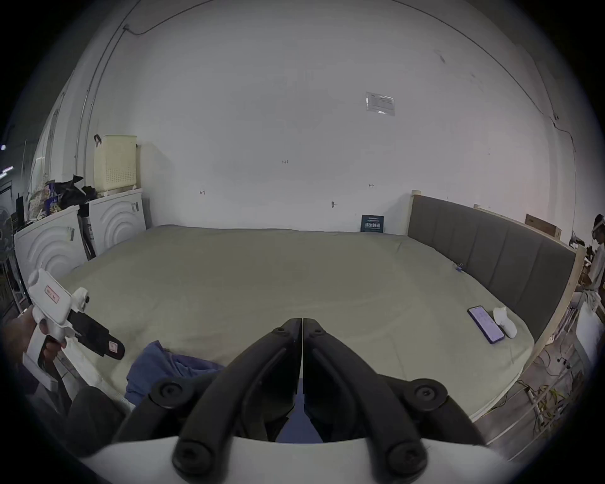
Of the two, the spot at pixel [247, 272] and the spot at pixel [352, 95], the farther is the spot at pixel [352, 95].
Taking depth into account, the spot at pixel [214, 136] and the spot at pixel [406, 112] are 144.3 centimetres apart.
The camera is separated from the spot at pixel [406, 112] by 96.1 centimetres.
The camera is separated from the spot at pixel [214, 136] by 105.7 centimetres.
